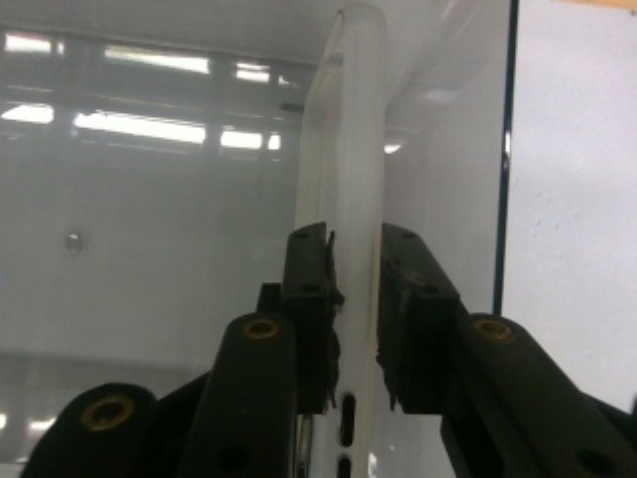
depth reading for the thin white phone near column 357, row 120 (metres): 0.08
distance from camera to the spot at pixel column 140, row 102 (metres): 0.17
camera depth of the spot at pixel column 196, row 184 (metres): 0.17
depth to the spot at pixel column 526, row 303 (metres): 0.18
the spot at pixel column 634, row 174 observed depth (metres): 0.19
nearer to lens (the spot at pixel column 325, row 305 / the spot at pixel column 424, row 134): spot at pixel column 325, row 305
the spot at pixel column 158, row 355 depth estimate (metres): 0.16
